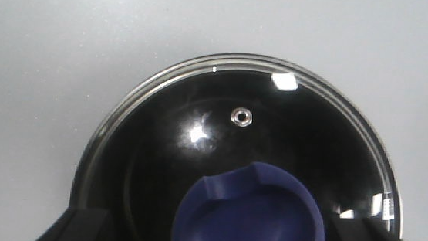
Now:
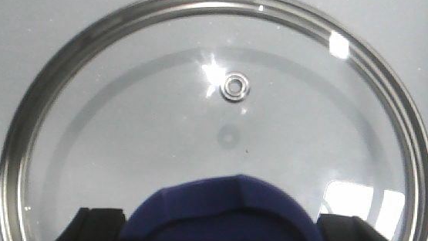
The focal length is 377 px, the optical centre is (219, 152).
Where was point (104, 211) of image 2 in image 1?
on the gripper
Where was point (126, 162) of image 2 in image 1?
out of view
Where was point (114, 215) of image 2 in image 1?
on the gripper
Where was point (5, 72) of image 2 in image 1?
out of view
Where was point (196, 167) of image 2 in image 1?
out of view
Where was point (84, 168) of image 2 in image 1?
out of view
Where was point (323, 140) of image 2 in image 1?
out of view
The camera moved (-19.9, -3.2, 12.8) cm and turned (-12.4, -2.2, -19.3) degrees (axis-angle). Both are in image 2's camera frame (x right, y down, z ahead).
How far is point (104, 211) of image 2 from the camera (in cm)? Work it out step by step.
Same point in image 1: it moves with the camera, so can't triangulate
Depth ≈ 10.4 cm
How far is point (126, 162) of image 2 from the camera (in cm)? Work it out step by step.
Same point in image 1: out of view, so can't triangulate
Depth ≈ 16.6 cm
